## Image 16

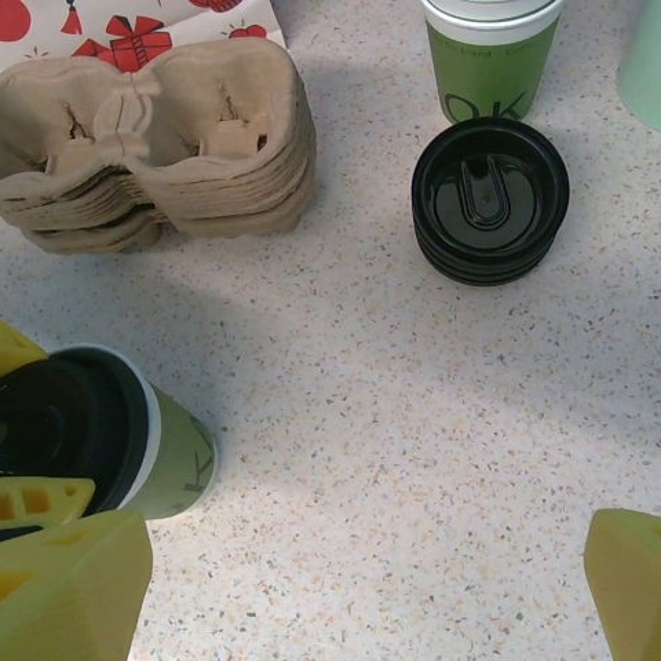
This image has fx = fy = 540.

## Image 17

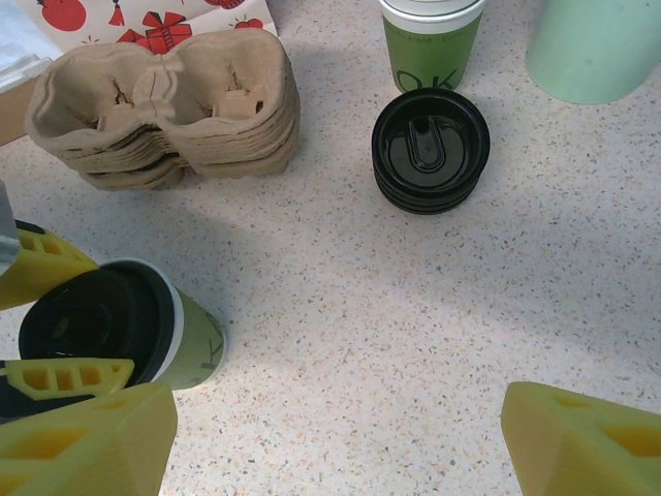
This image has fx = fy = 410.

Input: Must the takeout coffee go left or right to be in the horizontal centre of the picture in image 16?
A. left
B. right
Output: B
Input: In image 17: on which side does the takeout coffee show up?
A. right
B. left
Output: B
